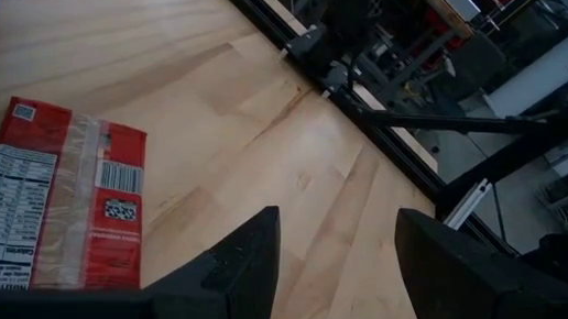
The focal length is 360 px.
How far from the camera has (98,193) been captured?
282mm

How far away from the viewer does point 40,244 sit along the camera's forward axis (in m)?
0.238

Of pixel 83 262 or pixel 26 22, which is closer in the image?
pixel 83 262

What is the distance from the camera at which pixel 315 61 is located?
651mm

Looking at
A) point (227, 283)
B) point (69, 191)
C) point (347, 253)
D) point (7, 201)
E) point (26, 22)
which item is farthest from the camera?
point (347, 253)

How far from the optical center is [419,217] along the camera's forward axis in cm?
9.3

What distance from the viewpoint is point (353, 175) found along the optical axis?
0.558m

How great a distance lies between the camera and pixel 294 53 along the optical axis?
2.141 feet

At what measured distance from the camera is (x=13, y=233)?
0.766ft

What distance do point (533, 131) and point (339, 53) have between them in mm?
352

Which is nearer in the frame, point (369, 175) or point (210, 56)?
point (210, 56)

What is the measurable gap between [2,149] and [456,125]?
0.608 metres

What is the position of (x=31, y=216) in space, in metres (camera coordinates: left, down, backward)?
(0.167, 0.038, -0.245)

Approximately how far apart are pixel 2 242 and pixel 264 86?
39.4 cm

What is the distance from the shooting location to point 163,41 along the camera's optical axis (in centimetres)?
46.8

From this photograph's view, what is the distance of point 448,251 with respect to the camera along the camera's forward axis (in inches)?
2.80

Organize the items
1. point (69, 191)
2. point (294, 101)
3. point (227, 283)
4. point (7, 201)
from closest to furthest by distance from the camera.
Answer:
1. point (227, 283)
2. point (7, 201)
3. point (69, 191)
4. point (294, 101)

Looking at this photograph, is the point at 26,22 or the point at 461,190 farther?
the point at 461,190

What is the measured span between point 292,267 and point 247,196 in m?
0.090

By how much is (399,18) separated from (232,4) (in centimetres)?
271.6

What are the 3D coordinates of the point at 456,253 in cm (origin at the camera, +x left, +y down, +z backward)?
(-3.5, 1.9, -7.0)

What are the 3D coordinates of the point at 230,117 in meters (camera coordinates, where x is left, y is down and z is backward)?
(0.067, -0.054, -0.458)

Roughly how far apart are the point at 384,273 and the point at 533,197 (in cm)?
564.9
